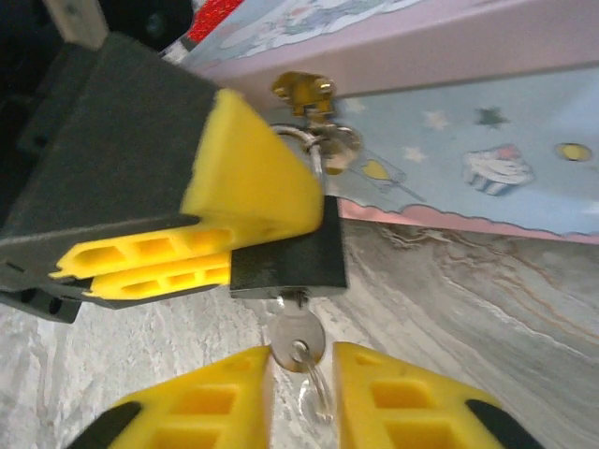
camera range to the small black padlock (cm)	9.5
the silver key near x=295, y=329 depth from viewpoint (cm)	9.9
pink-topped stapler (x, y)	Not visible.
